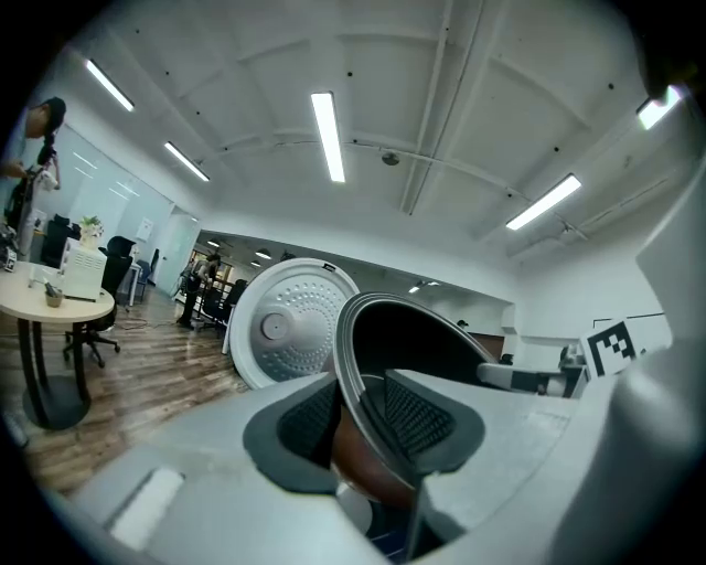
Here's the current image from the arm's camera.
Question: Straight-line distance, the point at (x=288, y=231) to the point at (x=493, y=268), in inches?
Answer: 171.0 in.

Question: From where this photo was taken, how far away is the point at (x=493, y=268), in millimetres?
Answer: 2879 mm.

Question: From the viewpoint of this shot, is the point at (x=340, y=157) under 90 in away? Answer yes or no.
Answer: Yes.

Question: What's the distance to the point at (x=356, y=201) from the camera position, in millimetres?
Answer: 3256 mm.

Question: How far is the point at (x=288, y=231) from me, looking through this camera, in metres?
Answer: 3.253 m.

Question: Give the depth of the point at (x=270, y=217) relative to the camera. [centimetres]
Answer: 333.3 cm.

